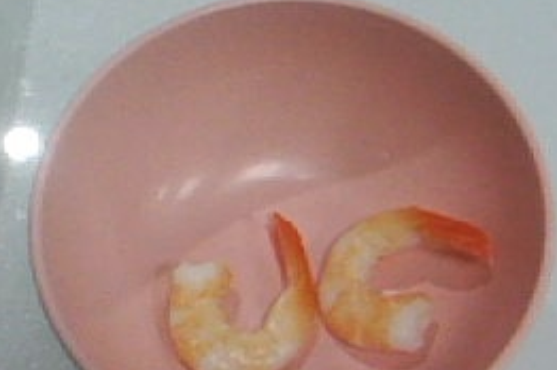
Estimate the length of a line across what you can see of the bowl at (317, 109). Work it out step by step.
Real size ≈ 13.6 cm
Edges: (30, 229), (551, 229)
Size in the image = 551 - 30 = 521 px
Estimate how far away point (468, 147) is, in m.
0.303
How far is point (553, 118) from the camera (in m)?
0.351
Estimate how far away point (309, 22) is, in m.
0.303
